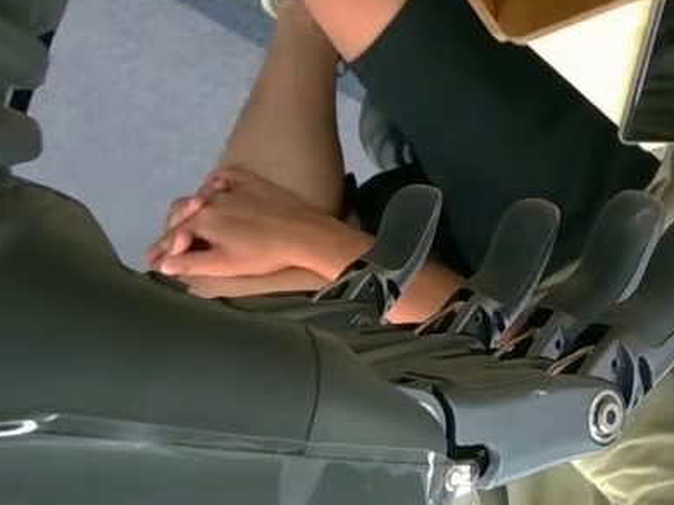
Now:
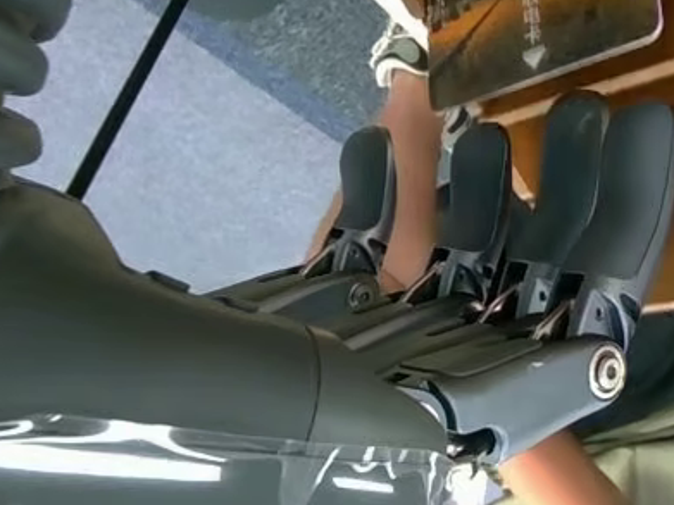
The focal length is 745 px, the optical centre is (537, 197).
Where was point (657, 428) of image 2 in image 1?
hidden
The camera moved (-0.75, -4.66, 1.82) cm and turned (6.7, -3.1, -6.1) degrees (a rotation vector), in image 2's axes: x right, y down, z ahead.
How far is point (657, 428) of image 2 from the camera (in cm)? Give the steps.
Same point in image 1: hidden, so can't triangulate
Depth by eye ~ 73.4 cm
